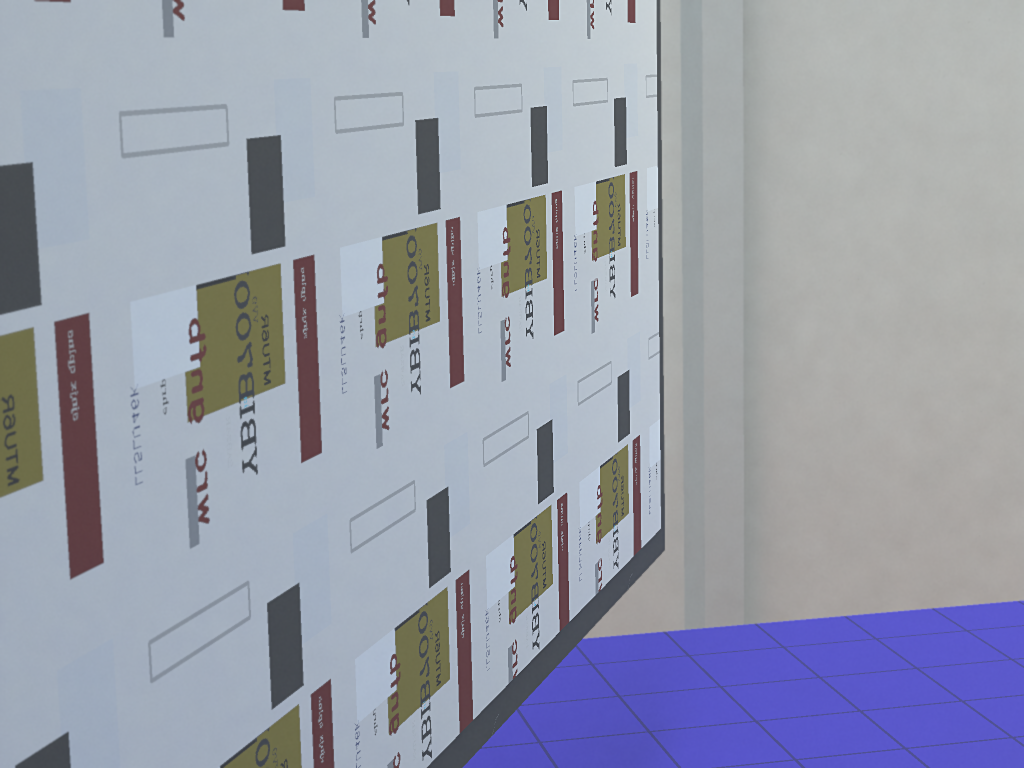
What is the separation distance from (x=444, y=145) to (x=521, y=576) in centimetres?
14.4

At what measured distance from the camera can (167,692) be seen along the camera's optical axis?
36.6 centimetres

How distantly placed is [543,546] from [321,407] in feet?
0.60

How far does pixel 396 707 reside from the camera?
48.3 centimetres

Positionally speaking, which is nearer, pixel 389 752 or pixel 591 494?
pixel 389 752

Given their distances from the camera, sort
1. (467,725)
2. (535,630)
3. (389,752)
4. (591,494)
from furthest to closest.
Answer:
(591,494), (535,630), (467,725), (389,752)

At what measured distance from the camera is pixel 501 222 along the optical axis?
0.55 meters

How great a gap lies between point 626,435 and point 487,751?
18.0 centimetres

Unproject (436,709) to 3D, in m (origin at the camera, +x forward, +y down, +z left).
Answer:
(0.511, 0.086, 0.020)

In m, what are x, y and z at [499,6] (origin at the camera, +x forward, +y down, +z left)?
(0.543, -0.106, 0.004)

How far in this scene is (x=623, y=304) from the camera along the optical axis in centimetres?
68.7

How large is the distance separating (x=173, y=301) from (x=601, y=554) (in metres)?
0.33

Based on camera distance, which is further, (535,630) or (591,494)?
(591,494)

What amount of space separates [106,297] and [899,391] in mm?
2571

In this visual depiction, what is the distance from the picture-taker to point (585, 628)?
653mm

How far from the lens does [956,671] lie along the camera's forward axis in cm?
89.4

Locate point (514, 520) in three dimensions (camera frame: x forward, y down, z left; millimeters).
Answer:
(572, 40, -1)

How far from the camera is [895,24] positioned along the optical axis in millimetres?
2747

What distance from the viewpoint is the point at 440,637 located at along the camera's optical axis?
20.18 inches

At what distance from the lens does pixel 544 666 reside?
0.61 meters

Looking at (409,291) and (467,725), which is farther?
(467,725)

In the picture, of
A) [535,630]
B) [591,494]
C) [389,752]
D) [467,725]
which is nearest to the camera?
[389,752]

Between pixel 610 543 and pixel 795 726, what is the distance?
0.19 metres
